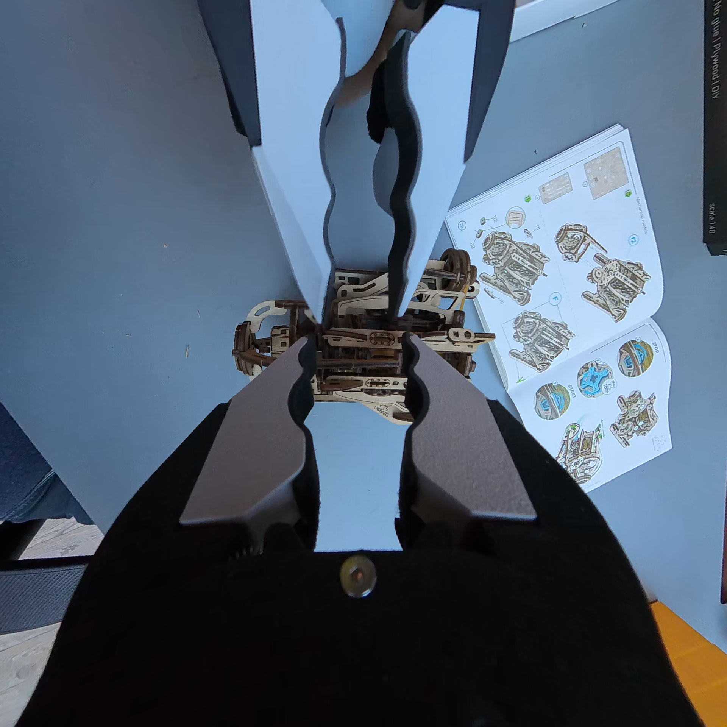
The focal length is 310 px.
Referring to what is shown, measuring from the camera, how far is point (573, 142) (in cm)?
21.8

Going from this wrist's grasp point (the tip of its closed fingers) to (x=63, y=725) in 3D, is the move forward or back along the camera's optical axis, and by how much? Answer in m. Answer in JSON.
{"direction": "back", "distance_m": 0.116}

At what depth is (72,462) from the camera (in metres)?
0.227

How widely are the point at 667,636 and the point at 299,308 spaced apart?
529 millimetres

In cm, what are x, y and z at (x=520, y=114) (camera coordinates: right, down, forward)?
(10.7, -17.0, 20.8)

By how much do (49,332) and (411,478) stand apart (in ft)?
0.850

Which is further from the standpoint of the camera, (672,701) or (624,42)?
(624,42)

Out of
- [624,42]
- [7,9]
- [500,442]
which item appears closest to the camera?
[500,442]

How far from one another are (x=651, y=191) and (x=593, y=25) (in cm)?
11.9

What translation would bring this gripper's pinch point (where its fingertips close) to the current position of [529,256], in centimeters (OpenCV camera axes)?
(12.8, -6.8, 7.8)

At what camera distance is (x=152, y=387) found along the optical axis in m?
0.221

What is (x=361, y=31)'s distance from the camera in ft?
0.350

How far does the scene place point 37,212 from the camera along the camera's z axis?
0.603 ft

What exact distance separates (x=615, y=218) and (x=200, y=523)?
0.312 metres

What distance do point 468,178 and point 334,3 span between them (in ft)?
0.466

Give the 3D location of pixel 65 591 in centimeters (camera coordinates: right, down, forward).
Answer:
(-34.7, 26.5, 35.5)

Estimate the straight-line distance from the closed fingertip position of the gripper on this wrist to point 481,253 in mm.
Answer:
135

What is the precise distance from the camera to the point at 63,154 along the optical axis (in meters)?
0.178

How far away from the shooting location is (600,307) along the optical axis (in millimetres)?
244

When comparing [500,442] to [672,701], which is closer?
[672,701]

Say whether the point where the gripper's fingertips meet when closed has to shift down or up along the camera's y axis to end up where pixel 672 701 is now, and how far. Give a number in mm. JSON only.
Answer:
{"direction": "down", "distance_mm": 59}

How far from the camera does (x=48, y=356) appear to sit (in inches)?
8.10

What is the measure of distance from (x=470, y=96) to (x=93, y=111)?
0.210m

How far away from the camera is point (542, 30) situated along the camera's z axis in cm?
19.6

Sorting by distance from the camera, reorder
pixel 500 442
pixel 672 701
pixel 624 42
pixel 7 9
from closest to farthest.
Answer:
1. pixel 672 701
2. pixel 500 442
3. pixel 7 9
4. pixel 624 42

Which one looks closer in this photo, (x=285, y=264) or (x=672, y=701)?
(x=672, y=701)

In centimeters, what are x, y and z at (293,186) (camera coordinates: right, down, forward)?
(-2.3, -5.9, 10.1)
